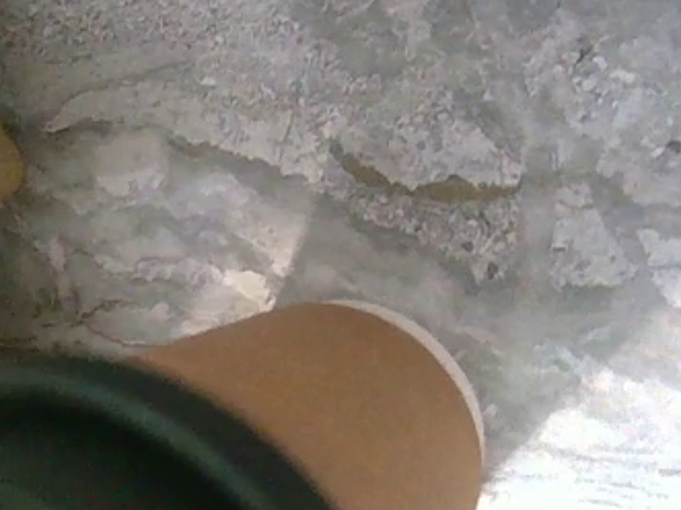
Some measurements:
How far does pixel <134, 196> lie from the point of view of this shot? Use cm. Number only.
19.9
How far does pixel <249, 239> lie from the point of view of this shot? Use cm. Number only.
18.8
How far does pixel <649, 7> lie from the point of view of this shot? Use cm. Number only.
14.6
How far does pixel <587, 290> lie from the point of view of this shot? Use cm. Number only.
15.9
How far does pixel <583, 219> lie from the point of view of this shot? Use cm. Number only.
15.7
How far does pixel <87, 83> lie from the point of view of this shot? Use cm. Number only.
19.8
